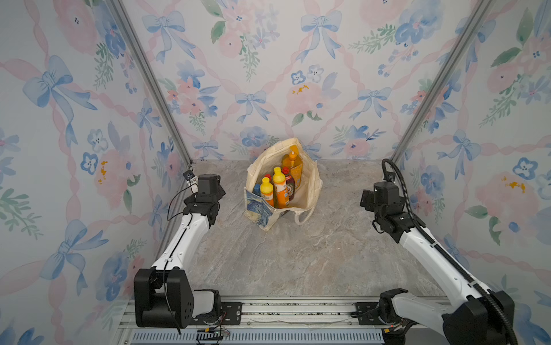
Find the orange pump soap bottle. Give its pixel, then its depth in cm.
(294, 163), 100.0 cm
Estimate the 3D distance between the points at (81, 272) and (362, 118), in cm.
120.8
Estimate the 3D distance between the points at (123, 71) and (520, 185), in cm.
130.2
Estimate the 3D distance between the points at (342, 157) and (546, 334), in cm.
94.7
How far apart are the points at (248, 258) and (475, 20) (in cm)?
118.3
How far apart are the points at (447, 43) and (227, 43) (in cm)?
83.4
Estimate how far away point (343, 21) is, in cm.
76.8
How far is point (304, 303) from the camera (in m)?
0.79
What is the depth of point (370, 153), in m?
1.24
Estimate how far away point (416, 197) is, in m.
1.07
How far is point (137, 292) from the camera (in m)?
0.41
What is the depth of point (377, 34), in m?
0.79
